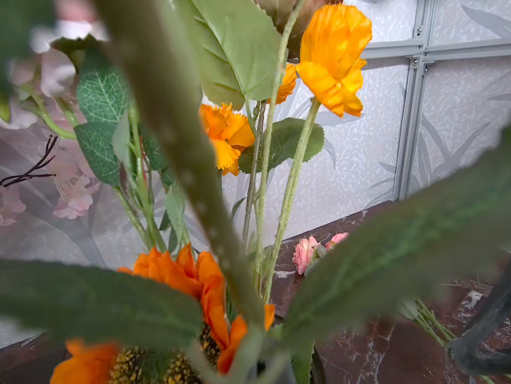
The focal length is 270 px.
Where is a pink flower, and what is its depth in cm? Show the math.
Location: (305, 246)
Edge pixels: (296, 267), (312, 236)
Size in pixels = sqrt((312 - 296)^2 + (267 - 236)^2) = 35 px
Real size ≈ 6.5 cm
Depth = focal length * real size / size in pixels = 270 * 6.5 / 35 = 50.1 cm
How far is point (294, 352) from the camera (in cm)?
8.5
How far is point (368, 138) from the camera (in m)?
0.729
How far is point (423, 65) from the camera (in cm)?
67.9
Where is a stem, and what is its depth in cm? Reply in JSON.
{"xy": [292, 183], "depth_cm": 19.5}
